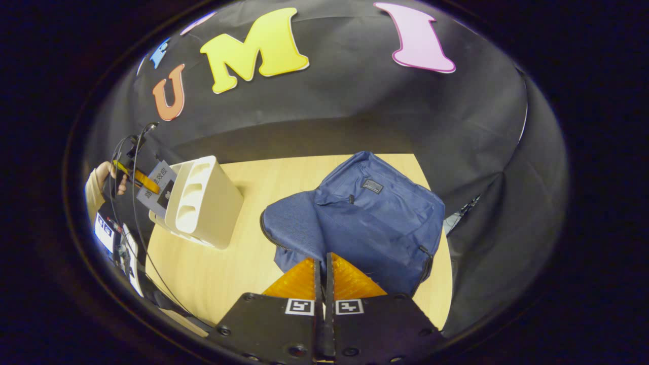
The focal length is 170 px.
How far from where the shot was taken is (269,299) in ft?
0.22

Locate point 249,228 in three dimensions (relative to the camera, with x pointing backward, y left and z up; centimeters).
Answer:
(-42.2, 19.5, -9.5)

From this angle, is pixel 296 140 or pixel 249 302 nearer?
pixel 249 302

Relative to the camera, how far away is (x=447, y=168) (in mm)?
414

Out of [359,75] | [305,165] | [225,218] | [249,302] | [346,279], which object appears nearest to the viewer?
[249,302]

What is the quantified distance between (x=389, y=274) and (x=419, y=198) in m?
0.19

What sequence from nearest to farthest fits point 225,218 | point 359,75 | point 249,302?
point 249,302
point 359,75
point 225,218

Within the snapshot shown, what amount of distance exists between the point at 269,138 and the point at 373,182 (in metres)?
0.36

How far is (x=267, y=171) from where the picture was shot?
55.0 cm

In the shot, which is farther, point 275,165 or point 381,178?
point 275,165

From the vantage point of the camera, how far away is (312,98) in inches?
13.96

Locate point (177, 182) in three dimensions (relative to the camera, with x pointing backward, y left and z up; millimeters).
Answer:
(-371, 439, 54)

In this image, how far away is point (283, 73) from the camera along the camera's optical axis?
30.0cm

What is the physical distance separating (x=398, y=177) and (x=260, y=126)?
0.43 metres

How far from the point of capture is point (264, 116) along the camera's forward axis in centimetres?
42.4

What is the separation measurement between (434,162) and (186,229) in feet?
2.31

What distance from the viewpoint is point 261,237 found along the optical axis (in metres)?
0.40

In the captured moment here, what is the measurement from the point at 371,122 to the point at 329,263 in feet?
1.33

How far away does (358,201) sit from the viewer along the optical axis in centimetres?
34.7

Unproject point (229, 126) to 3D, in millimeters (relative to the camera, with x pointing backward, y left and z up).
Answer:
(-468, 314, 279)

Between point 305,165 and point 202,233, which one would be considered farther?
point 305,165

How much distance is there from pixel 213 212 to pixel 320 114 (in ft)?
1.27

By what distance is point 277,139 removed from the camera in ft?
1.63
